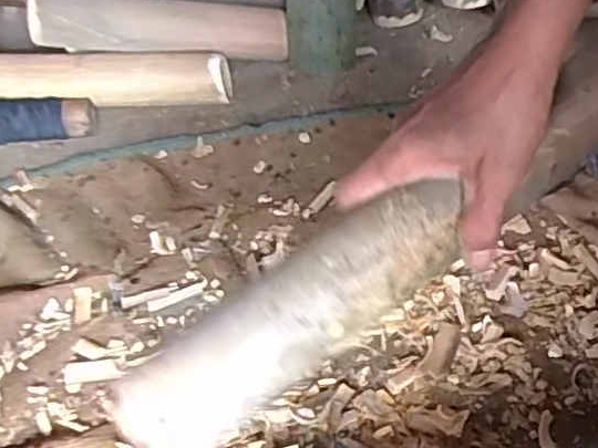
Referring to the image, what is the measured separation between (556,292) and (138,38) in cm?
50.4

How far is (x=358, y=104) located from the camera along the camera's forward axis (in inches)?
29.53

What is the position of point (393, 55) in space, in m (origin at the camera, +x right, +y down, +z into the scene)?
(0.119, -0.200, 0.792)

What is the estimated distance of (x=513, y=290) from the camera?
0.568m

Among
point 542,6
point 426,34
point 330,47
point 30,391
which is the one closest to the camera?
point 542,6

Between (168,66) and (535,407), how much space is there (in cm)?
51.6

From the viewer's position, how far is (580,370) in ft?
1.681

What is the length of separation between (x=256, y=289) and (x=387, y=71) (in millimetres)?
482

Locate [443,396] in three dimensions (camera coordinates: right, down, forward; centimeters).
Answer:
(12.1, 14.4, 51.7)

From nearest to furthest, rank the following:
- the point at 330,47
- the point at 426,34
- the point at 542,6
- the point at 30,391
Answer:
the point at 542,6
the point at 30,391
the point at 330,47
the point at 426,34

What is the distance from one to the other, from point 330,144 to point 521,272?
25.1cm

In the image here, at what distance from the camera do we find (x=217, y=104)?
760mm

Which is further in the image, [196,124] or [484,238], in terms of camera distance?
[196,124]

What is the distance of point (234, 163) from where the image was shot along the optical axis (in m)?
0.711

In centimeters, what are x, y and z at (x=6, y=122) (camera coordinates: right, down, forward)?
(-29.1, -10.1, 75.8)

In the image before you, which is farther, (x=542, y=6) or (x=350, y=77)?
(x=350, y=77)

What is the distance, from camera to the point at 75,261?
65.8 centimetres

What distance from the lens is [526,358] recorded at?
20.71 inches

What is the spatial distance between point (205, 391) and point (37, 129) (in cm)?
49.5

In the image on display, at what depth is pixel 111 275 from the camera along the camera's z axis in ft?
2.096

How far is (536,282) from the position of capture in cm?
57.3

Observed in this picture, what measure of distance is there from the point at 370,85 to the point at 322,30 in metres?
0.085

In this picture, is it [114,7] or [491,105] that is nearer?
[491,105]
